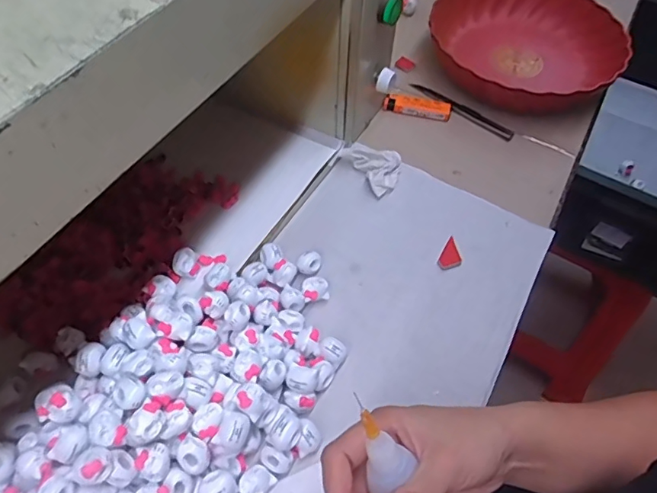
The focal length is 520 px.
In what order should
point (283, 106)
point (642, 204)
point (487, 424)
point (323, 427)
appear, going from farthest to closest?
point (642, 204) → point (283, 106) → point (323, 427) → point (487, 424)

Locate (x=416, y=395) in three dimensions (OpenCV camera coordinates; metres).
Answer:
(0.074, 0.125, 0.435)

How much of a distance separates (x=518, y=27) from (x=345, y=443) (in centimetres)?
63.6

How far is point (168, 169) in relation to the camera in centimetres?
54.3

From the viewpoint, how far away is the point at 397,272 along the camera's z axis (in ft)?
1.66

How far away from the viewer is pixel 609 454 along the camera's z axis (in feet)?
1.04

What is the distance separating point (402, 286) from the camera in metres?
0.50

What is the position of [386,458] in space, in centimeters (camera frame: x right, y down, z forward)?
(2.9, 10.7, 26.0)

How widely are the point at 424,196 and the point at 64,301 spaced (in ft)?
1.18

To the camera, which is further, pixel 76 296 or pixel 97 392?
pixel 76 296

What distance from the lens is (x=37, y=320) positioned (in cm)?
44.2

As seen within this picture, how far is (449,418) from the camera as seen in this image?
0.943ft

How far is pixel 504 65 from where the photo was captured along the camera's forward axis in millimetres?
672

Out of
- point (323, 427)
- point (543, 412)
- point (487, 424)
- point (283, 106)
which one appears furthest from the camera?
point (283, 106)

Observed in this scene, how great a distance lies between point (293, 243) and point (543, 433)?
295mm

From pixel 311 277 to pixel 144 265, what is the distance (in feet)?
0.50

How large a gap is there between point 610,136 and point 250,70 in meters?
0.72

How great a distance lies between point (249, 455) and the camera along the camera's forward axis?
0.40 m

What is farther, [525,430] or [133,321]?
[133,321]

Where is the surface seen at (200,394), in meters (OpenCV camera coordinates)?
(-0.094, 0.109, 0.382)

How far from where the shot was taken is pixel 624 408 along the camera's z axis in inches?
13.93

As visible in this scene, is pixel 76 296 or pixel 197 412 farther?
pixel 76 296

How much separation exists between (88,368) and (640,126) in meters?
0.97
